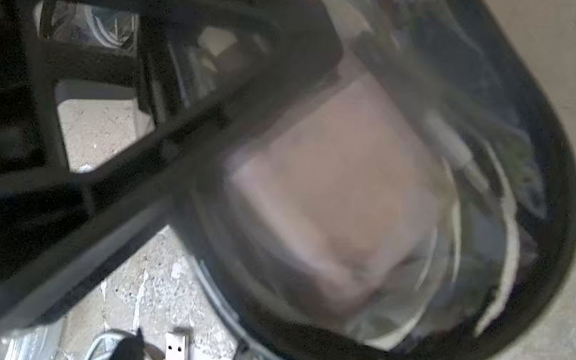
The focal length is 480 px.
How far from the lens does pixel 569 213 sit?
0.339ft

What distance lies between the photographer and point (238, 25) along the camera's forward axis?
0.321 feet

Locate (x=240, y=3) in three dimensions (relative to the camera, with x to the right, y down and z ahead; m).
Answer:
(-0.010, -0.035, 0.098)

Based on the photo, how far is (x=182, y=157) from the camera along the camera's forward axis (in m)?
0.081

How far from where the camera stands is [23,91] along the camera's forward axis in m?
0.069

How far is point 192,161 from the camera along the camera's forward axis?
0.268 feet

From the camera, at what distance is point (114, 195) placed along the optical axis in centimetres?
7.3

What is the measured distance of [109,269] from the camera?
10.5 cm

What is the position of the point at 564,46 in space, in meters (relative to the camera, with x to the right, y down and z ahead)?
(0.135, -0.064, 0.256)

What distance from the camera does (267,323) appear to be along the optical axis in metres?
0.096

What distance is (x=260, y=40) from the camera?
10.2 centimetres
